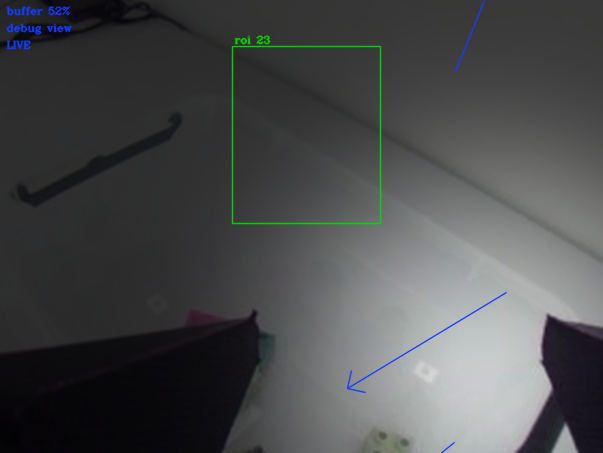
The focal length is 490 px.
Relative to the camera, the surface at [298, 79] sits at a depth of 704 mm.
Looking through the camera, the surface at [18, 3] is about 912 mm away.
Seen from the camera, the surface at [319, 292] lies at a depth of 318 mm.
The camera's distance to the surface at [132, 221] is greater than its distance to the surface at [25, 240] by 67 mm.
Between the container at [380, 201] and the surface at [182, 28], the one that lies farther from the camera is the surface at [182, 28].
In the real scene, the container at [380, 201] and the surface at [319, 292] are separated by 84 mm, point to point.
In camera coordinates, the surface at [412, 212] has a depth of 259 mm.
